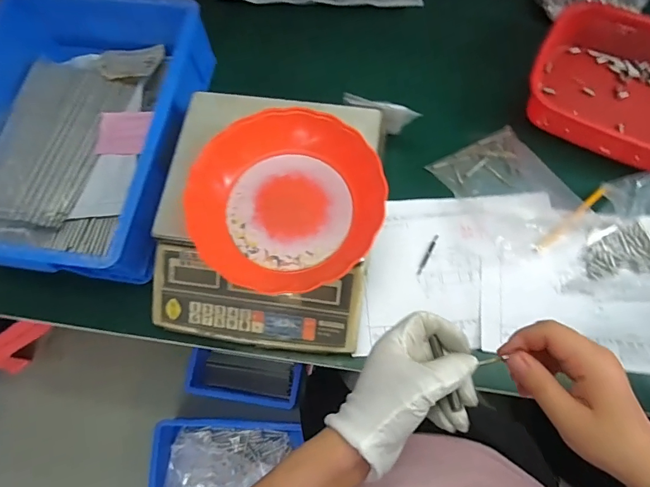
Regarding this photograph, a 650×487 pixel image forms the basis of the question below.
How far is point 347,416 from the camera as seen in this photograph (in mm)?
284

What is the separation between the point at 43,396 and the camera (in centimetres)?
128.9

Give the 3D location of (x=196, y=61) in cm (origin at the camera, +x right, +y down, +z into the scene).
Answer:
(-19.0, -27.0, 63.2)

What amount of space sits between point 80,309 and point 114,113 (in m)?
0.30

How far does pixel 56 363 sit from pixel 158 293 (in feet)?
3.42

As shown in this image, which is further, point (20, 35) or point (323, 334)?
point (20, 35)

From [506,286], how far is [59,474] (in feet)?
4.67

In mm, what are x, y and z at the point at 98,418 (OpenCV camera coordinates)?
(-733, 565, 1377)

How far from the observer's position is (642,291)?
0.55 m

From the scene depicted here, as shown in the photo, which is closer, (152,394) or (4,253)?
(4,253)

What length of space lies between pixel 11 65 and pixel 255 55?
14.33 inches

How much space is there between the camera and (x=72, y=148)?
2.009 feet

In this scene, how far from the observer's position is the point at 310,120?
47.0 centimetres

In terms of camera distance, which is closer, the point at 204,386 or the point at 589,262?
the point at 589,262

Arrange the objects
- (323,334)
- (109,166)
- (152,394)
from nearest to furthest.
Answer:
(323,334) → (109,166) → (152,394)

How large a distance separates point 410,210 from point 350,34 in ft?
1.12

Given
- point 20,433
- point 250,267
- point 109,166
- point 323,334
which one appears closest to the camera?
point 250,267

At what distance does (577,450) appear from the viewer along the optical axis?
0.28 metres

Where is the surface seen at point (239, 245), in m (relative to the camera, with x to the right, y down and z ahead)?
(-0.097, 0.002, 0.484)

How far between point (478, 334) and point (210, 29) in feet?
2.07

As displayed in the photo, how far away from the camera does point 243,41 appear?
0.72 meters

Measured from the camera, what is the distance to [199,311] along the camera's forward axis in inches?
20.81

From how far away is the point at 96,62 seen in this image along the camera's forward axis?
0.66 meters
